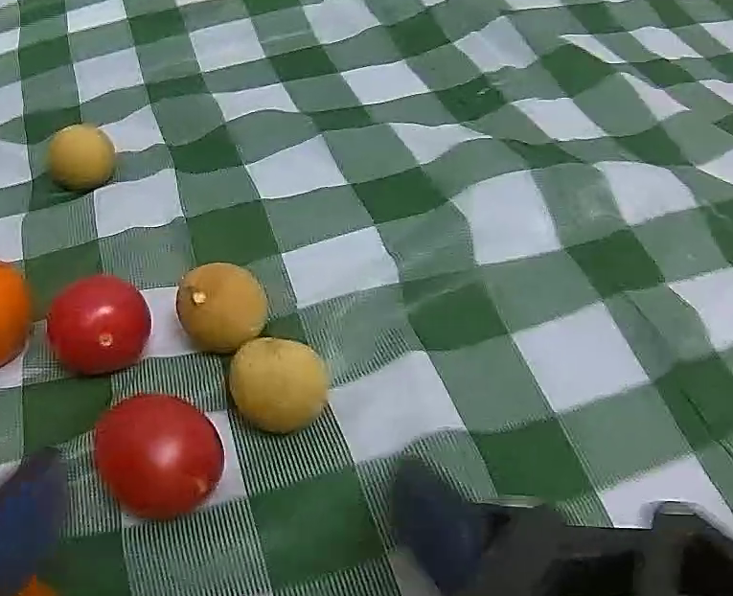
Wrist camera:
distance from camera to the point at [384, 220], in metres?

0.243 metres

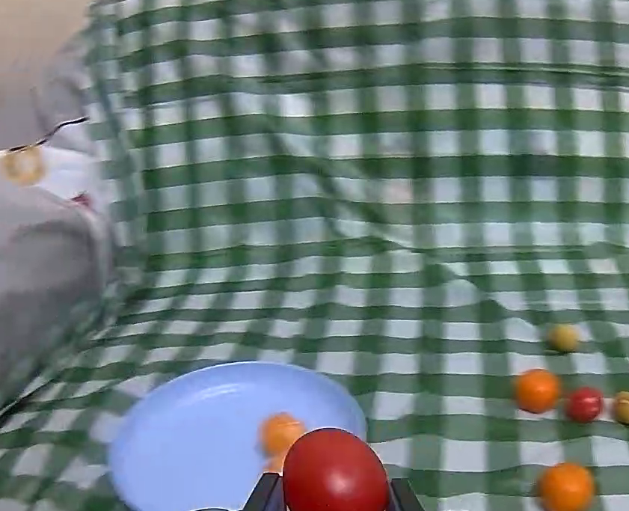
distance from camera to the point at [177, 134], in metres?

0.723 metres

